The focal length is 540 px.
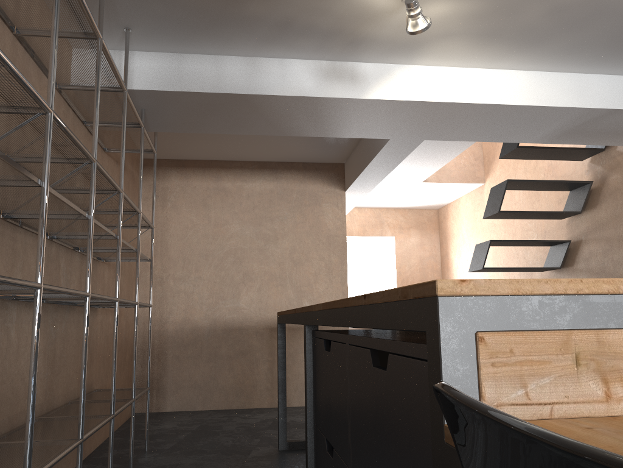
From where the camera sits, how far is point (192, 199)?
5673mm

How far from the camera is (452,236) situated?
802 cm

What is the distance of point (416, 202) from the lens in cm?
807

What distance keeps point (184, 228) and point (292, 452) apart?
110 inches

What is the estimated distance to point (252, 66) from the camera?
335cm

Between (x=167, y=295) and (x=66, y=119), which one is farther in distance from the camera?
(x=167, y=295)

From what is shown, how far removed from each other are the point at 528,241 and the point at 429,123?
74.5 inches

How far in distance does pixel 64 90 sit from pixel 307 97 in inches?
55.2

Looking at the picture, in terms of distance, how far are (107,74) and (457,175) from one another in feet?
16.7

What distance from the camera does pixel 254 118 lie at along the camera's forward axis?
3719 millimetres

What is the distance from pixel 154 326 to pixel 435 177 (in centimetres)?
386

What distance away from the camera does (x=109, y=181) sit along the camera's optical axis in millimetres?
2612

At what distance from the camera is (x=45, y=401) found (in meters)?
2.79

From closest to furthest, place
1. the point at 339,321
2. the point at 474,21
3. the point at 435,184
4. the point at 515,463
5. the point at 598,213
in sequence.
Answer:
1. the point at 515,463
2. the point at 339,321
3. the point at 474,21
4. the point at 598,213
5. the point at 435,184

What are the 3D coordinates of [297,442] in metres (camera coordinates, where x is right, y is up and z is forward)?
(-0.09, -1.42, 3.68)

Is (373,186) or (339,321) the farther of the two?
(373,186)

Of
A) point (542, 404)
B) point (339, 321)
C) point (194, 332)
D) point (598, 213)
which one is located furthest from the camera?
point (194, 332)

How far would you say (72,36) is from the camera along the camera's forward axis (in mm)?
2391

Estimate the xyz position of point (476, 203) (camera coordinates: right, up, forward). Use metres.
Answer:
(2.21, 0.40, 7.23)

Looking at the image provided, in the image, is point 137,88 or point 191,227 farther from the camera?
point 191,227

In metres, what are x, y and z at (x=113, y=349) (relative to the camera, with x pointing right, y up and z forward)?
(-1.00, -0.59, 2.73)

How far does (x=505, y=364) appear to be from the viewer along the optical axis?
2.58 feet

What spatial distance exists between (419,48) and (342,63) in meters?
0.48
